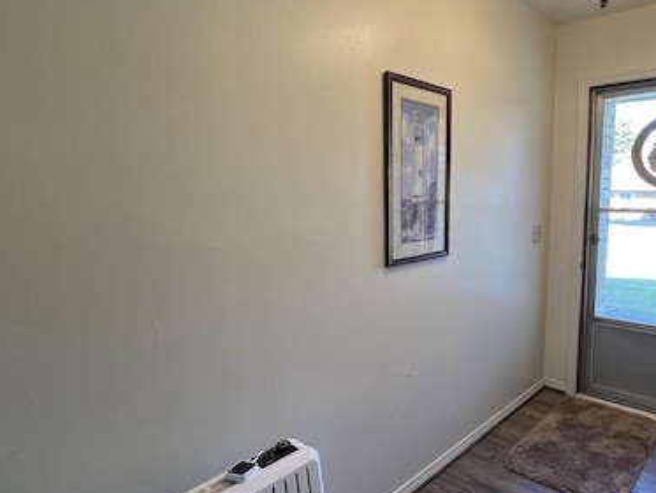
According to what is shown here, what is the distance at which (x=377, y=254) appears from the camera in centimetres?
176

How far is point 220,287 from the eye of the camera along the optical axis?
138cm

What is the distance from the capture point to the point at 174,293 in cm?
130

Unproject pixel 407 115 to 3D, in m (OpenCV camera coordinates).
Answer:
(0.34, -0.53, 1.79)

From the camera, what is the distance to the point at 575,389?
2.73m

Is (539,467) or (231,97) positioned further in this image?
(539,467)

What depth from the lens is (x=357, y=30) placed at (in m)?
1.62

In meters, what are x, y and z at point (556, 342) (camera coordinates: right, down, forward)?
(1.58, 0.66, 2.81)

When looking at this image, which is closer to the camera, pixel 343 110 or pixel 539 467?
pixel 343 110

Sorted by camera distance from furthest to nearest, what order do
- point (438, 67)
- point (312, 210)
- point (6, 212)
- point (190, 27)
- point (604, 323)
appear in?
point (604, 323) > point (438, 67) > point (312, 210) > point (190, 27) > point (6, 212)

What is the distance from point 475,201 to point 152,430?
1.65m

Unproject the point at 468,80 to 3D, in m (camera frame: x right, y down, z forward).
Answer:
(0.69, -0.80, 2.05)

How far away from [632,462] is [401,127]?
200 centimetres

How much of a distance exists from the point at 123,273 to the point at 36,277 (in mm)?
166

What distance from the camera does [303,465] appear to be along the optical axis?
1.26 m

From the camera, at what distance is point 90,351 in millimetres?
1191

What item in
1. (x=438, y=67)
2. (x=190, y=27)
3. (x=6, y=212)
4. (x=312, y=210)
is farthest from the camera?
(x=438, y=67)

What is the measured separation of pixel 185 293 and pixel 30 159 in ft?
1.47

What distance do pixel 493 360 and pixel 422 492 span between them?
809 millimetres

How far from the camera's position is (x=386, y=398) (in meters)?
1.86

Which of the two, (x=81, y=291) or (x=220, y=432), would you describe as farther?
(x=220, y=432)

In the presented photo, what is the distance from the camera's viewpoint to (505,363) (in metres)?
2.51

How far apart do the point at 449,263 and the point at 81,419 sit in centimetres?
147
